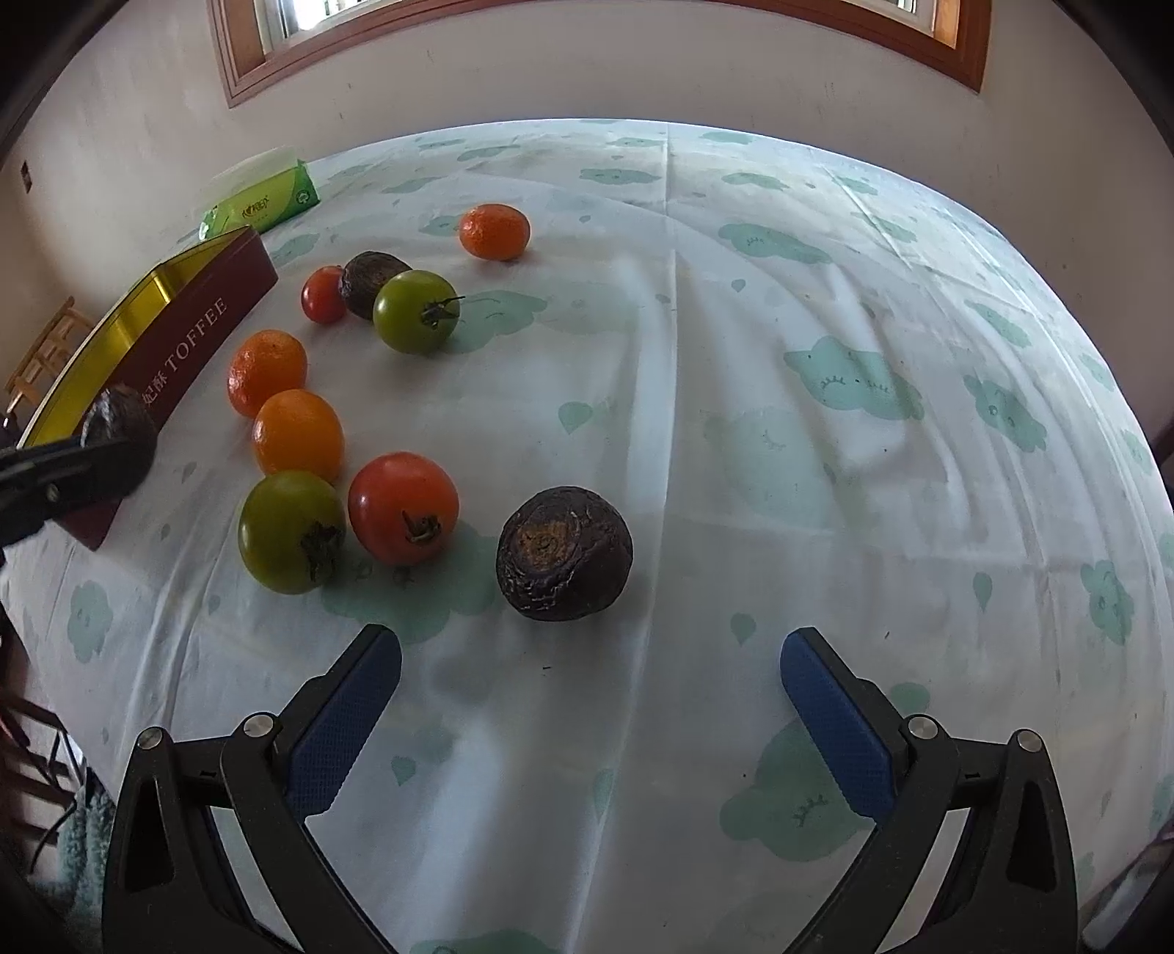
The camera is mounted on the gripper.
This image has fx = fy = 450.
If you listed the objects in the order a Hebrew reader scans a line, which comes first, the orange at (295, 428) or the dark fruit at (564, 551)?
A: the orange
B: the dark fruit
B

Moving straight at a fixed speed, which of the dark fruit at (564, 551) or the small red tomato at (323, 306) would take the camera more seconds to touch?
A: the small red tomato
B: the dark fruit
A

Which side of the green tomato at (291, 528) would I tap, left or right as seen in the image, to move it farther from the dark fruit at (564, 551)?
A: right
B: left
A

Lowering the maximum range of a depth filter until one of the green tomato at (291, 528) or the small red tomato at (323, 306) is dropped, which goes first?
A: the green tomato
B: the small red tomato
B

